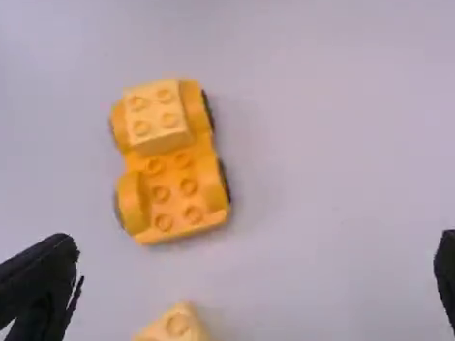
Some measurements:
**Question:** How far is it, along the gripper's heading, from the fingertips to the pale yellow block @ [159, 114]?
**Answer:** 11.7 cm

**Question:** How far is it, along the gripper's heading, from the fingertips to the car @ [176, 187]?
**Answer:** 9.9 cm

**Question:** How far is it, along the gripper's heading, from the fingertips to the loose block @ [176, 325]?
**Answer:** 4.6 cm

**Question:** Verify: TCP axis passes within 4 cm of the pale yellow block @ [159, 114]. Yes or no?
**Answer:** no

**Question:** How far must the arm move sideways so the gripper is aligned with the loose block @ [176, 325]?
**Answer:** left: 3.8 cm

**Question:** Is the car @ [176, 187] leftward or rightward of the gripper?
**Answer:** left

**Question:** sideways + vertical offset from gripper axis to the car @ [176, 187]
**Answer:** left: 4.4 cm / down: 5.4 cm

